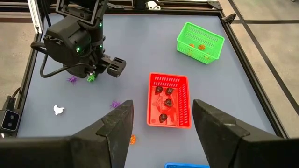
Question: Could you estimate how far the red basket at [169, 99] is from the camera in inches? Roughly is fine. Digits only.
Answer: 18

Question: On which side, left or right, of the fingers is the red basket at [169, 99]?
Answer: right

